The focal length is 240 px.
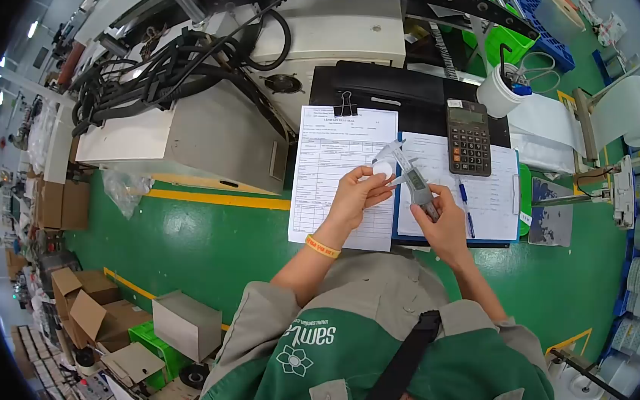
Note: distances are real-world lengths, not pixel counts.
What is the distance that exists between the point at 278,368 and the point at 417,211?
0.300 meters

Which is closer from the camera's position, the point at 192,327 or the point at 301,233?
the point at 301,233

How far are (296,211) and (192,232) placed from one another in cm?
128.3

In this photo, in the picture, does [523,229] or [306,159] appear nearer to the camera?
[306,159]

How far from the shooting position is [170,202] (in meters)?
1.522

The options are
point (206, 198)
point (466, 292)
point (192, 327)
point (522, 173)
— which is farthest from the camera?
point (206, 198)

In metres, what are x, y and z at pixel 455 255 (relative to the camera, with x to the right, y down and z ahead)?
(0.205, 0.086, 0.307)

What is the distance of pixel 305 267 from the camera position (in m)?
0.347

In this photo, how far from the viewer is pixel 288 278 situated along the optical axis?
348mm

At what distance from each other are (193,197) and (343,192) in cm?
139.9

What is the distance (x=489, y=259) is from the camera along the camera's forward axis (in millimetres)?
1111

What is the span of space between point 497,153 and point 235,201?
129.7 centimetres

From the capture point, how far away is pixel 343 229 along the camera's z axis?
1.127 feet

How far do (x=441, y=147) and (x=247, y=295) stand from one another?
461 mm

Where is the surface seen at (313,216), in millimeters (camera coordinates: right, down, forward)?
(-14, 33, 476)

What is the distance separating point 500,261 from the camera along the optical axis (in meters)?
1.095

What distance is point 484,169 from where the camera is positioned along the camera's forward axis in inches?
16.17

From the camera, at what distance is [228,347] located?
19.9cm

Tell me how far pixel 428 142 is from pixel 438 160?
4.6 centimetres

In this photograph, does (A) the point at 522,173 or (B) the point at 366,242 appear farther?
(A) the point at 522,173

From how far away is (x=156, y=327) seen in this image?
3.658 ft

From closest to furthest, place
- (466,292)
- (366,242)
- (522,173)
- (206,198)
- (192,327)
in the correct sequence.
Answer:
(466,292) → (366,242) → (522,173) → (192,327) → (206,198)

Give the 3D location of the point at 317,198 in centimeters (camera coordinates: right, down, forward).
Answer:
(-0.6, -0.3, 47.8)
